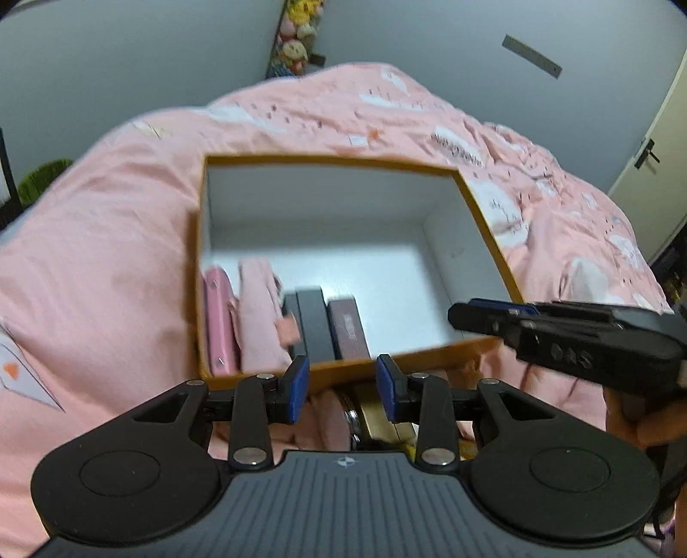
Give me the range from the camera to point <432, 423>. (Unit: centimetres)
=> 7.3 centimetres
Say the depth of point <497, 472>. (Unit: centimetres)
=> 5.0 centimetres
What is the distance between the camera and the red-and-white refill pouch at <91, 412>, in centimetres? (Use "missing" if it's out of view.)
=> missing
